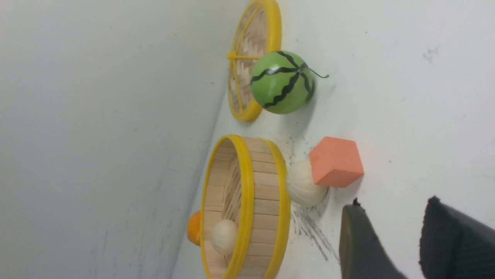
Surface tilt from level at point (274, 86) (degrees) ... 53 degrees
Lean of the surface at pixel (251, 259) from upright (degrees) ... 1 degree
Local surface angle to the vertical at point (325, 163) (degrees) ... 88 degrees
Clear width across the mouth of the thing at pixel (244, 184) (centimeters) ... 22 cm
